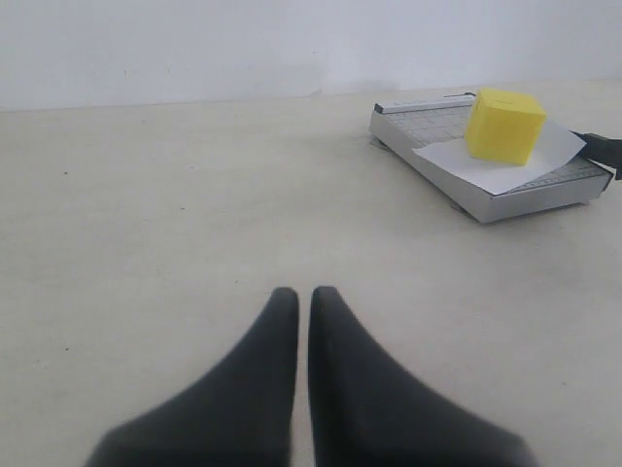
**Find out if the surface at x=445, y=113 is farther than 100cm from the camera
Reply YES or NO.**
NO

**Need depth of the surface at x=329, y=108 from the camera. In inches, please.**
27.4in

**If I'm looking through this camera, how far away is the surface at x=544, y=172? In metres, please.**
0.515m

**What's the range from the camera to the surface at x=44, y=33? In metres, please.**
0.552m

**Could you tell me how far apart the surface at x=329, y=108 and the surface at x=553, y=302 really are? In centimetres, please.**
41.4cm

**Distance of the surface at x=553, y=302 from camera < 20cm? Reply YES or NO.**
NO

